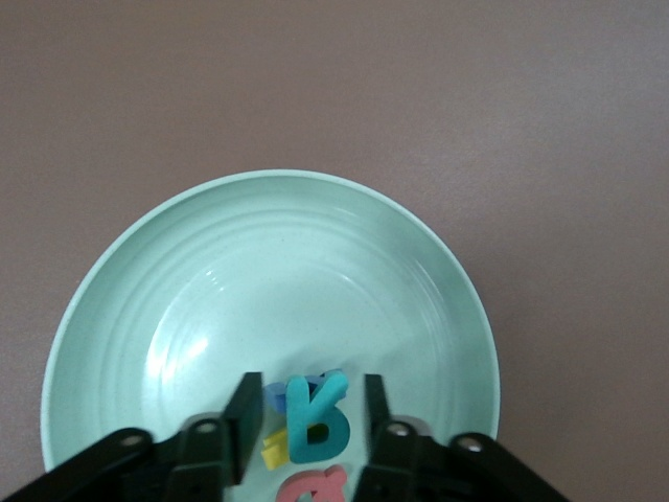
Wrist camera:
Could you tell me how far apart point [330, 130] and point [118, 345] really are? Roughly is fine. 16 centimetres.
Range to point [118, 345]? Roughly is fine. 19 centimetres.
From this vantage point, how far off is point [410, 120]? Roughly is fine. 24 centimetres.
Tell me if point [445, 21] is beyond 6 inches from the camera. Yes.
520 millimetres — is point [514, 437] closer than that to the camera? Yes.
